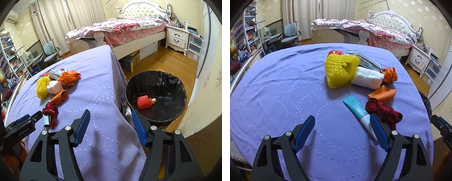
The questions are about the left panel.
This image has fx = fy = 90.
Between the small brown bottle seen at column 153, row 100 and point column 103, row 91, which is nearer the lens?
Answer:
point column 103, row 91
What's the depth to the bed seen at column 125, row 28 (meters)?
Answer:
0.716m
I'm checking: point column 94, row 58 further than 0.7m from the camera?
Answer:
no
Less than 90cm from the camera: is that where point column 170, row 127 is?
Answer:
yes
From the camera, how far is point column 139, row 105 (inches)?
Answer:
13.9in
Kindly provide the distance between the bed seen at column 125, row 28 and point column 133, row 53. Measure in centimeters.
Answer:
38.2cm
